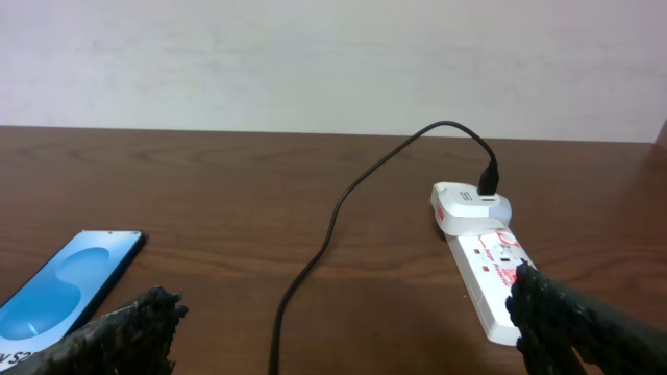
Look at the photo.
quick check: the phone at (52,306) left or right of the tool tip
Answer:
left
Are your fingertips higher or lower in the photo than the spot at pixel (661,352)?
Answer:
higher
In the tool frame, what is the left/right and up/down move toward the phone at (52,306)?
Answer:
9.1 in left and 5.3 in down
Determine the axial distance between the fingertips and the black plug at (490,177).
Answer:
approx. 9.4 in
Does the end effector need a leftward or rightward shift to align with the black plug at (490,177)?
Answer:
right
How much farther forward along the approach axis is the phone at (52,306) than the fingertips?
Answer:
approx. 5.4 in
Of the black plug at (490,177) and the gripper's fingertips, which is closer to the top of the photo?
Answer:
the black plug at (490,177)
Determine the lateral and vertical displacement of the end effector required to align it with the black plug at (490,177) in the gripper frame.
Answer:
6.2 in right and 2.4 in down
